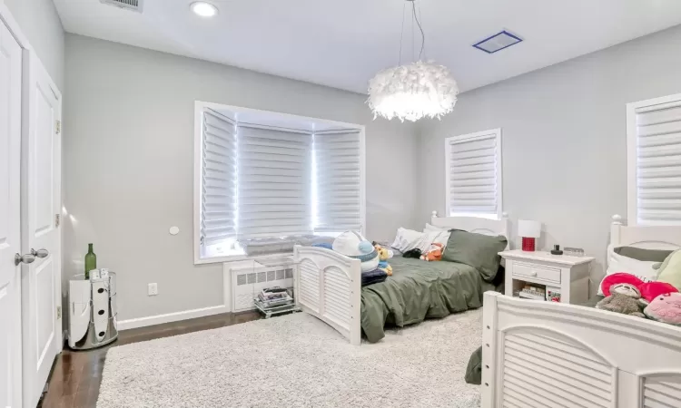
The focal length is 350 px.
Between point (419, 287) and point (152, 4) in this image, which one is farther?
point (419, 287)

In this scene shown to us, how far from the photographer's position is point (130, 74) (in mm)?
3203

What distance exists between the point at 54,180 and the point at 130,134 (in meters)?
0.79

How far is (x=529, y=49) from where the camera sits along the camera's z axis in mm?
3244

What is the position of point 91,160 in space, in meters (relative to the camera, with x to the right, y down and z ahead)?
(-2.15, -0.37, 3.05)

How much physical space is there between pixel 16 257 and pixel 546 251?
416 centimetres

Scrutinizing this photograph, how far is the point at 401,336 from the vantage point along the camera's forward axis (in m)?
2.93

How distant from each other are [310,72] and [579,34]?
2.50 meters

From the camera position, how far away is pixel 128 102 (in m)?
3.20

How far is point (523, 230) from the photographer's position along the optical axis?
11.8 feet

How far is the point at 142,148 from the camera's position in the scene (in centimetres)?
326

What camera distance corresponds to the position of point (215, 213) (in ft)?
12.1

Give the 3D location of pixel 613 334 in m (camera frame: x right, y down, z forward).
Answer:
(1.02, 0.49, 1.32)

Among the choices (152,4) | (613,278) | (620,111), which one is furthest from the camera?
(620,111)

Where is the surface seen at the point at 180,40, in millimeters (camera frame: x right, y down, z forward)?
(-1408, -1440, 3107)

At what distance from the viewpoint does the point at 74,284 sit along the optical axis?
9.11 ft

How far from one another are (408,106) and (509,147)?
2073 mm

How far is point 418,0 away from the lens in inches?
96.2

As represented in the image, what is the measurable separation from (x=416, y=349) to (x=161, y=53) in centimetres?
346

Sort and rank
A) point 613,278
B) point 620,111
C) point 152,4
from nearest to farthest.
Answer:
point 613,278, point 152,4, point 620,111

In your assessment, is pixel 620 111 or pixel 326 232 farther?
pixel 326 232

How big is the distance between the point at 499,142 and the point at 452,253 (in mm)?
1401
